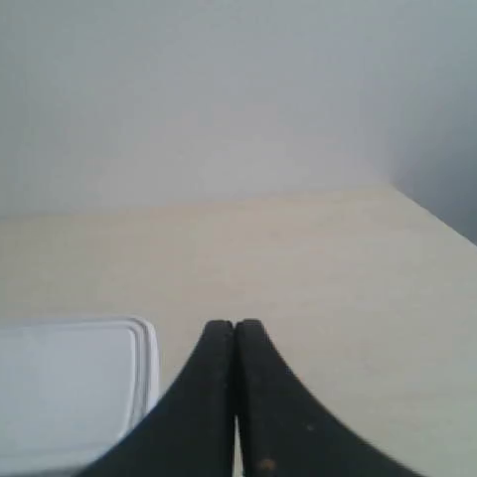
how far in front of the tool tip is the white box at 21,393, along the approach 22.7 cm
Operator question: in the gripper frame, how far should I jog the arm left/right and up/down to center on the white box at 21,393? left 16.6 cm, down 19.7 cm
